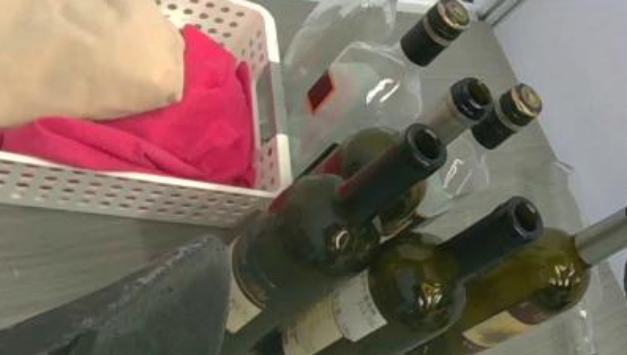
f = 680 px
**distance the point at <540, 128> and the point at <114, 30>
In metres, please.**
0.662m

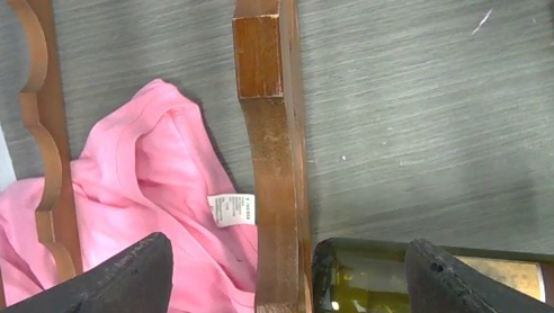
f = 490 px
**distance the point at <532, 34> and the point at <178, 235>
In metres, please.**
0.337m

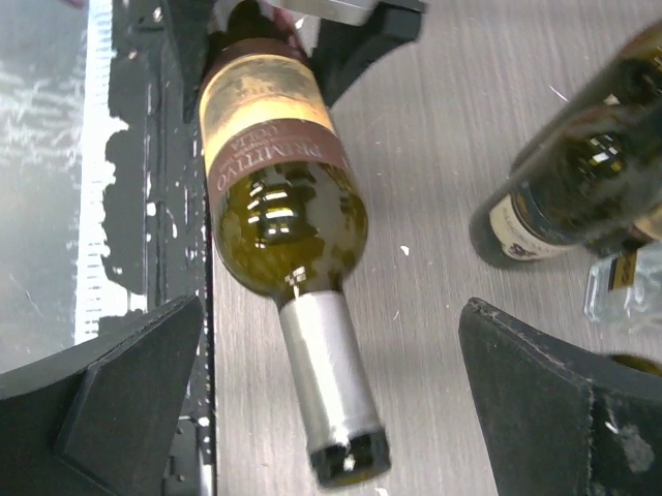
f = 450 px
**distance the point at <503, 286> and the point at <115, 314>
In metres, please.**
0.379m

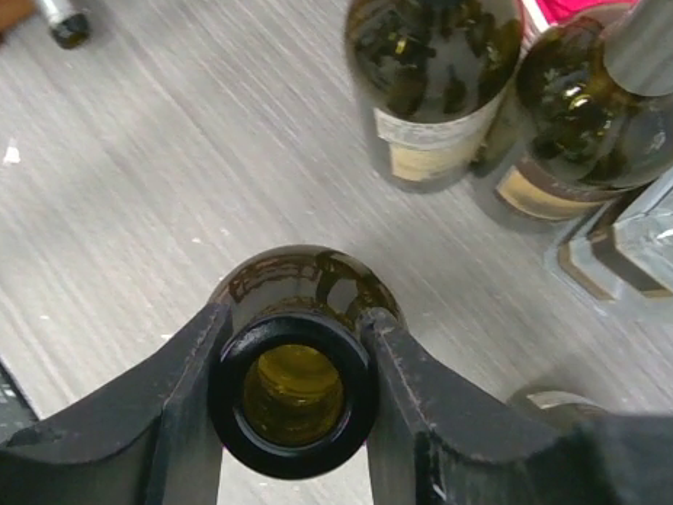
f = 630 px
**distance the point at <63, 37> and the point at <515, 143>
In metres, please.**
0.337m

